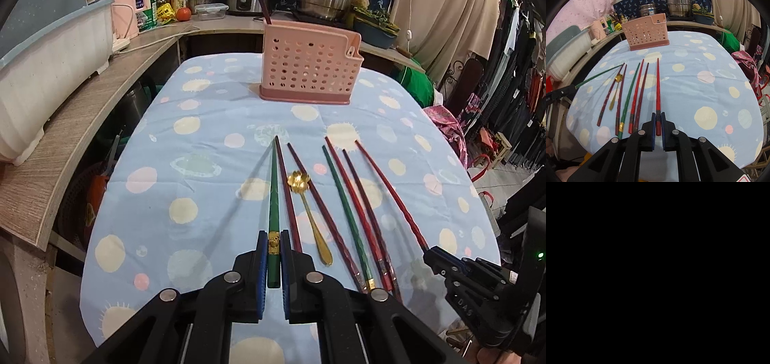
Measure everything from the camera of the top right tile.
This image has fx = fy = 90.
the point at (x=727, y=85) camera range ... 0.170m.
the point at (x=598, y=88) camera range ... 0.248m.
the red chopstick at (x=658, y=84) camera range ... 0.186m.
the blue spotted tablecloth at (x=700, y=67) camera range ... 0.217m.
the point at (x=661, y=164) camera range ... 0.107m.
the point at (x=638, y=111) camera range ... 0.171m.
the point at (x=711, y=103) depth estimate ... 0.154m.
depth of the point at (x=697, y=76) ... 0.200m.
